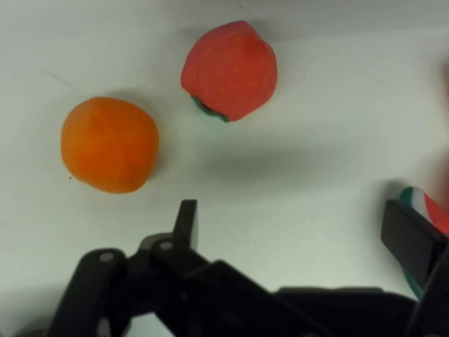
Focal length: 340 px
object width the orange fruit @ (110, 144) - 2.2 inches
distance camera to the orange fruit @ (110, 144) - 7.4 inches
